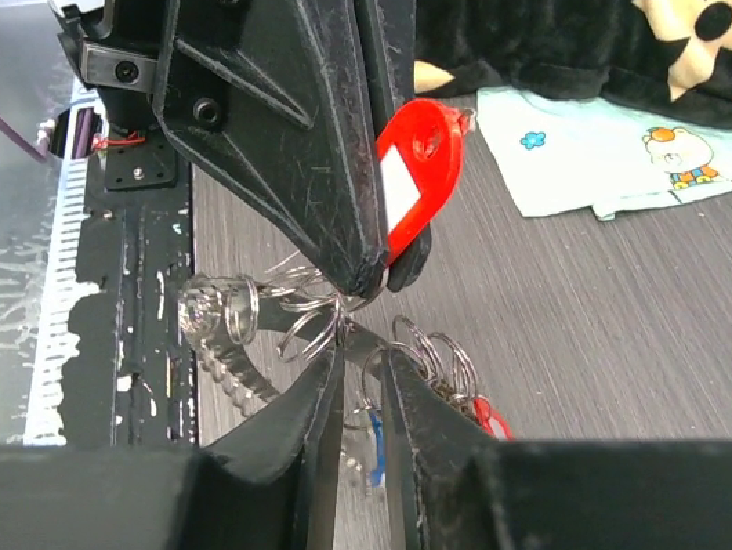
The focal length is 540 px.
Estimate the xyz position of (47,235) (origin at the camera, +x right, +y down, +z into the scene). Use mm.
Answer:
(-299, -37, 510)

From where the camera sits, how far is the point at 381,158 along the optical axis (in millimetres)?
111

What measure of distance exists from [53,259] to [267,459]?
0.505m

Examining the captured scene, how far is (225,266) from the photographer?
496 millimetres

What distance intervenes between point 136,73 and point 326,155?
0.070 m

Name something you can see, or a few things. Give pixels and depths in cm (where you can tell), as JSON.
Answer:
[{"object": "red tag", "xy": [419, 177], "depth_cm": 10.2}, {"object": "blue tag", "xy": [377, 458]}]

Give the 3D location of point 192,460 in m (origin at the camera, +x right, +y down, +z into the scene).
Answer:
(-0.013, 0.014, 0.040)

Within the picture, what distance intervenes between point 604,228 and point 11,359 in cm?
53.9

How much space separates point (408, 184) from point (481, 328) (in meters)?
0.374

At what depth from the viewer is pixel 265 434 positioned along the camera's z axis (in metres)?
0.085

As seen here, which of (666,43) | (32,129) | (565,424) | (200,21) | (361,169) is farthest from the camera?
(32,129)

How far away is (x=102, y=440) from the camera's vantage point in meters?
0.405

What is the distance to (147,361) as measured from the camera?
17.42 inches

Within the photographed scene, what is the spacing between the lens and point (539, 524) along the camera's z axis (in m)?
0.031

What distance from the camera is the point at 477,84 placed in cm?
61.2

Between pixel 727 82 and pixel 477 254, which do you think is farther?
pixel 727 82

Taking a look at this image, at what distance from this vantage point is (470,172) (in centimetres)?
55.9

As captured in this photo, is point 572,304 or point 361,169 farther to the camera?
point 572,304
